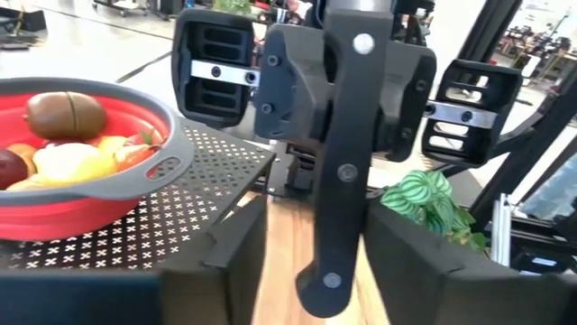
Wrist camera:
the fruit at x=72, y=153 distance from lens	8.1in
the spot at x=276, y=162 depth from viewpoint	25.0in
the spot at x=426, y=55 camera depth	5.6in
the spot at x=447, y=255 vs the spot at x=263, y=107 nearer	the spot at x=447, y=255
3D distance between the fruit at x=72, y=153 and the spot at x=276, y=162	17.7in
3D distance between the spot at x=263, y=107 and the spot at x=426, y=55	3.4in
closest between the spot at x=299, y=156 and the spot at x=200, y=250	the spot at x=200, y=250
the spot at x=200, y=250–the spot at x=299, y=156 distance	19.6in
